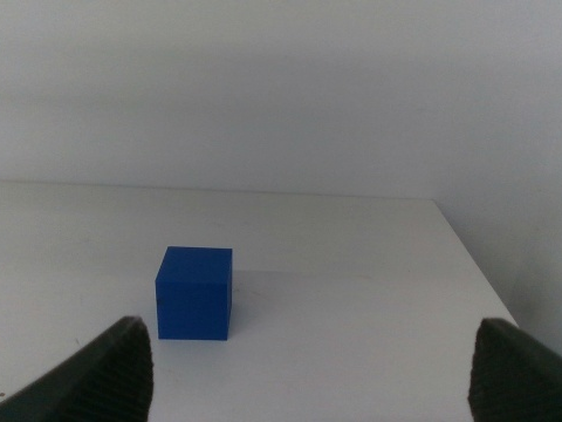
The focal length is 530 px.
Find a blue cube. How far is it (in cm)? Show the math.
Pixel: (194, 277)
Endpoints: (192, 339), (194, 248)
Span in the image = sqrt((194 - 192)^2 + (339 - 248)^2) = 91 px
Physical span ≈ 6.9 cm
Depth = focal length * physical span / span in the image = 530 * 6.9 / 91 = 40.2 cm
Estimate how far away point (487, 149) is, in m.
0.645
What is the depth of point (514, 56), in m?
0.601
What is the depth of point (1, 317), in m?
0.407
